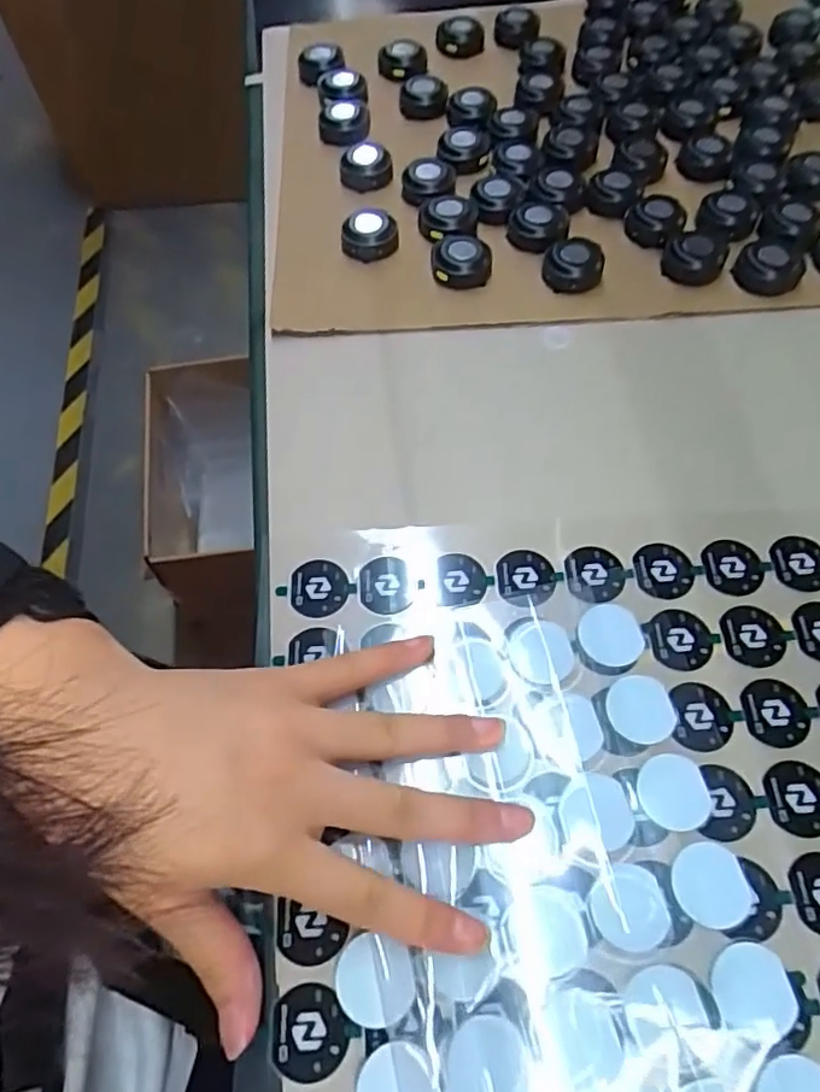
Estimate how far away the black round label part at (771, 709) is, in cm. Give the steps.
Edge pixels: (743, 713), (809, 713)
True span ≈ 2.4 cm
Apparent span = 809 − 743 = 66 px
Focal length ≈ 690 px
Distance from the camera = focal length × true span ÷ apparent span = 690 × 2.4 ÷ 66 = 25.1 cm
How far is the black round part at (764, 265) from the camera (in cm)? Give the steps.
Edge pixels: (731, 269), (806, 269)
True span ≈ 3.7 cm
Apparent span = 806 − 731 = 75 px
Distance from the camera = focal length × true span ÷ apparent span = 690 × 3.7 ÷ 75 = 34.0 cm
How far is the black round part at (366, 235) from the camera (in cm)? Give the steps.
Edge pixels: (341, 235), (398, 235)
True span ≈ 3.0 cm
Apparent span = 398 − 341 = 57 px
Distance from the camera = focal length × true span ÷ apparent span = 690 × 3.0 ÷ 57 = 36.3 cm
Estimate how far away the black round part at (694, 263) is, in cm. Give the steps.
Edge pixels: (661, 258), (726, 258)
True span ≈ 3.3 cm
Apparent span = 726 − 661 = 65 px
Distance from the camera = focal length × true span ÷ apparent span = 690 × 3.3 ÷ 65 = 35.0 cm
